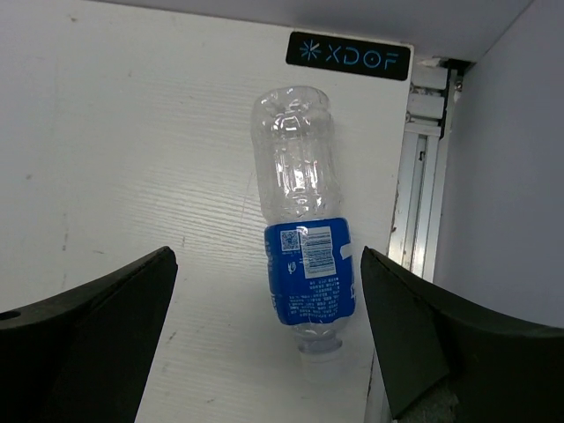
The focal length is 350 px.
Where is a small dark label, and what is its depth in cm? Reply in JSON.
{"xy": [312, 50], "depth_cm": 31.4}
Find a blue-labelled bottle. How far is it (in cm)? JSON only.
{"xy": [306, 233], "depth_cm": 23.1}
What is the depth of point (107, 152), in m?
0.31
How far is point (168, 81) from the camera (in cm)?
31.4
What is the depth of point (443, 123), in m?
0.33
